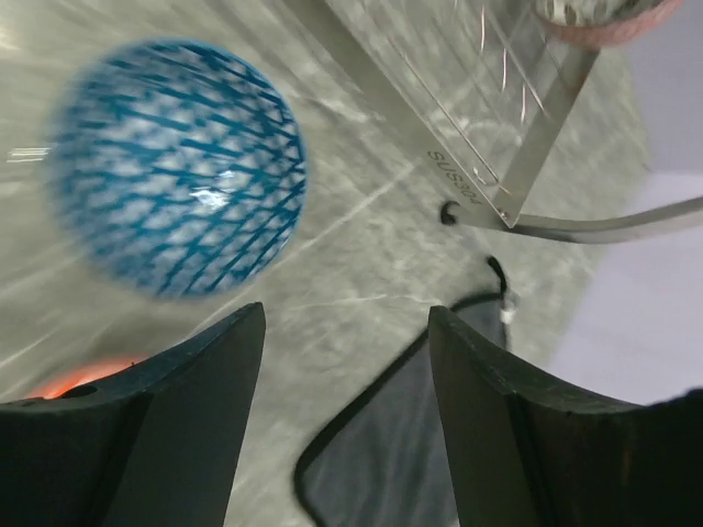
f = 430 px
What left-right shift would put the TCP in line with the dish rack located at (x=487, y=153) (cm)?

right 12.6

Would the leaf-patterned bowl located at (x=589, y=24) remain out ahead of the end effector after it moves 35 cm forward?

No.

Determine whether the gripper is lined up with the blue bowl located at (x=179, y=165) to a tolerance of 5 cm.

No.

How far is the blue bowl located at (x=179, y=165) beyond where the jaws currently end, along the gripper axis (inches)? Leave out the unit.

4.4

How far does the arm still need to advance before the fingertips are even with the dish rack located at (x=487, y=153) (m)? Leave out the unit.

0.267

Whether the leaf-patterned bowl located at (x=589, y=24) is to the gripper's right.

Yes.

